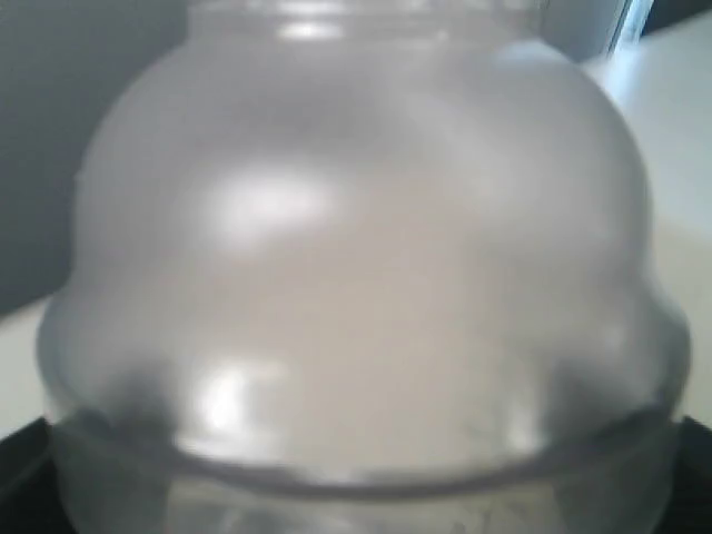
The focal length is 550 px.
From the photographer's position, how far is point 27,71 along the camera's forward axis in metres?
0.719

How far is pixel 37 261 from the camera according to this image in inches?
32.68

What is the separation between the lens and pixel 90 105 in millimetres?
794

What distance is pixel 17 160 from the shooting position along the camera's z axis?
2.473 feet

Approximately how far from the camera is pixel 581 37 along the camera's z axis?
6.288 feet

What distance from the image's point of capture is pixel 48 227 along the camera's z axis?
0.822m

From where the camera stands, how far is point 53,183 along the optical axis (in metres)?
0.801

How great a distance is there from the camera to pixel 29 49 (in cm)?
70.9
